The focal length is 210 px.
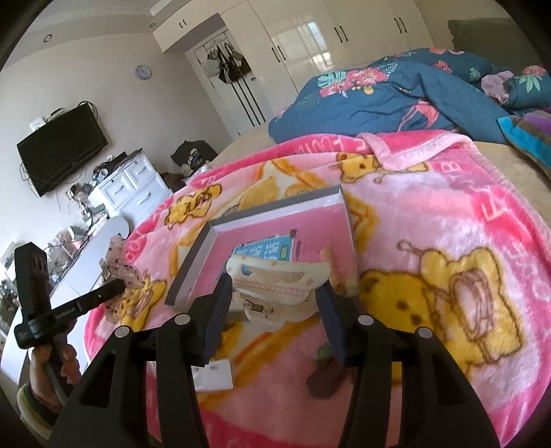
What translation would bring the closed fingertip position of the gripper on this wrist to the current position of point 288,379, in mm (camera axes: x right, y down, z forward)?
(14, 126, 54)

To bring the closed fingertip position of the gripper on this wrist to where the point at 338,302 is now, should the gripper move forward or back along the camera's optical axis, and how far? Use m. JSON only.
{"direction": "back", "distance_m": 0.042}

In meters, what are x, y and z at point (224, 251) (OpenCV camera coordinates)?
(-0.102, 0.050, 0.421)

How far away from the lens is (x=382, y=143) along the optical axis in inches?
16.34

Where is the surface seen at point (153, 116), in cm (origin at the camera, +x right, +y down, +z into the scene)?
(-136.9, -124.1, 187.4)

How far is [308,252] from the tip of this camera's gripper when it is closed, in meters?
0.20

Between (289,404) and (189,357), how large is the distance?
0.17 meters

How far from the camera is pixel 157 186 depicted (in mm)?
1536

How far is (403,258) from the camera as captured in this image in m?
0.23

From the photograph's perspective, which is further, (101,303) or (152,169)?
(152,169)

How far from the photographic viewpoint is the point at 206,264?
413mm

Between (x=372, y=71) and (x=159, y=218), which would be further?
(x=159, y=218)

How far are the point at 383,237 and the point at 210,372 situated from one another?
0.29 meters

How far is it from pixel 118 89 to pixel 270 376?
255.7 cm

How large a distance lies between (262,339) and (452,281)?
0.24 meters

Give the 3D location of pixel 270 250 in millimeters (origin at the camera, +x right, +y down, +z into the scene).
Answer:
(-5, 40, 359)

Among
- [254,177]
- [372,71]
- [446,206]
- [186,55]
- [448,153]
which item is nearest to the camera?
[446,206]

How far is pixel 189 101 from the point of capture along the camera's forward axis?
97.14 inches

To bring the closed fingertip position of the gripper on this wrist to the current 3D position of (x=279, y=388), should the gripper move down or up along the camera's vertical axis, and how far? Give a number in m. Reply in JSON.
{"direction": "down", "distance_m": 0.136}

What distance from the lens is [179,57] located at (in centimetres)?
224.0

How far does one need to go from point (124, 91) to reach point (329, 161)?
2.35 m

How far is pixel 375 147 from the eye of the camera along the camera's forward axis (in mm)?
413

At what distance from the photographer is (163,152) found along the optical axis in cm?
201.4

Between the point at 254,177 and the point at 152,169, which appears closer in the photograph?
the point at 254,177

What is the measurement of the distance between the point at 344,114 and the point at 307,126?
126mm

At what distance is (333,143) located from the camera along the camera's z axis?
0.50 m

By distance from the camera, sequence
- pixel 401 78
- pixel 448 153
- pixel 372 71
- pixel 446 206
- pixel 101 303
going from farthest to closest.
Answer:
pixel 372 71 → pixel 401 78 → pixel 448 153 → pixel 446 206 → pixel 101 303
